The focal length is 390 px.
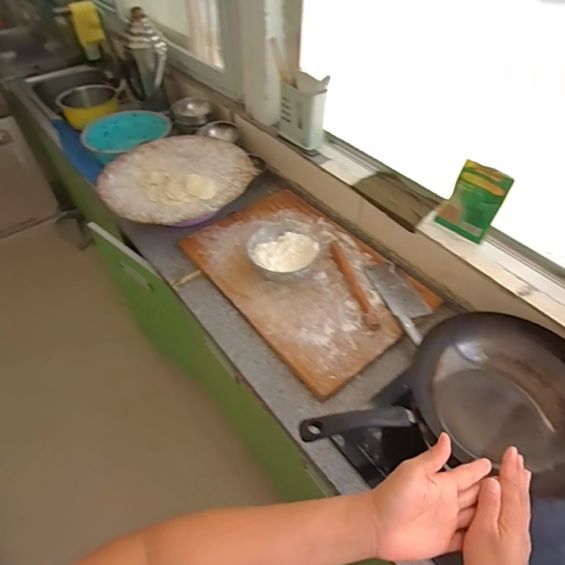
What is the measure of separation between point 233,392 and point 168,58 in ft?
3.880

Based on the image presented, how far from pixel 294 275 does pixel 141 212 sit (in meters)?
0.434

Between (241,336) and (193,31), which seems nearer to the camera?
(241,336)

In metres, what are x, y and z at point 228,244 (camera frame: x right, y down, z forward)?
(-0.150, -0.105, 1.085)

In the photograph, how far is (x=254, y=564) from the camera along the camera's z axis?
0.358m

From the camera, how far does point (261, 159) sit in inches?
49.29

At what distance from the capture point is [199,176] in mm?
1053

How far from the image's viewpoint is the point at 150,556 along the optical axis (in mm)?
342

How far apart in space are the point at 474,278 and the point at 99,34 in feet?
5.642

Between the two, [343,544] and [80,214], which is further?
[80,214]

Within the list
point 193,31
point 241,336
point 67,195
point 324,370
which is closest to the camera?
point 324,370

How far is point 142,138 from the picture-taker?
150.7 cm

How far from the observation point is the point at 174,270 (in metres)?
1.011

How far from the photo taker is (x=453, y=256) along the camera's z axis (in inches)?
34.48

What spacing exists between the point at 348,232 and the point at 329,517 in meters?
0.809

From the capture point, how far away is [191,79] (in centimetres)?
145.5

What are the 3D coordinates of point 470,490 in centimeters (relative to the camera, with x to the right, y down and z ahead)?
(20.1, 22.3, 41.7)

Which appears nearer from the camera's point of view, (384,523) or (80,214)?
(384,523)

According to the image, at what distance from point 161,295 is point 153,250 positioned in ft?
0.490

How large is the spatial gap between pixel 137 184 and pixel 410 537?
1.041 metres

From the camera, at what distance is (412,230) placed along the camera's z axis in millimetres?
931

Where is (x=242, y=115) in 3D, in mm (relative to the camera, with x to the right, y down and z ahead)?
(-132, -550, 1281)

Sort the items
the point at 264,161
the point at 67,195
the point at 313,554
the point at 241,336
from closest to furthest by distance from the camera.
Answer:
the point at 313,554
the point at 241,336
the point at 264,161
the point at 67,195
